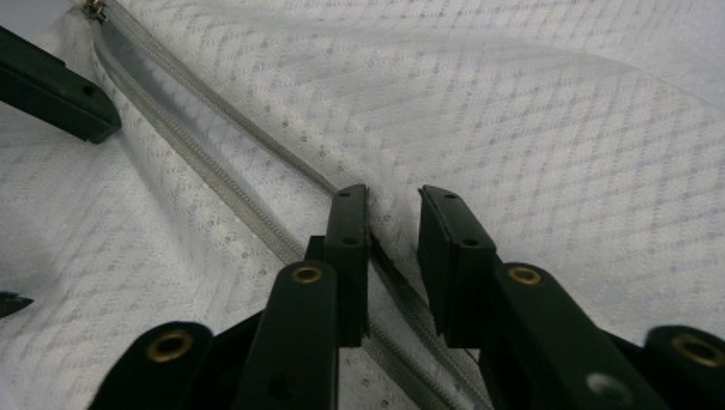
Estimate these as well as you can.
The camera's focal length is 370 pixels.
Between the surface at 190,228 and the surface at 392,110, which is further from where the shot was taken? surface at 392,110
ok so the surface at 375,340 and the surface at 698,36, which one is further away from the camera in this shot surface at 698,36
Compare the depth of the surface at 229,221 and the surface at 188,99; which is closer to the camera? surface at 229,221
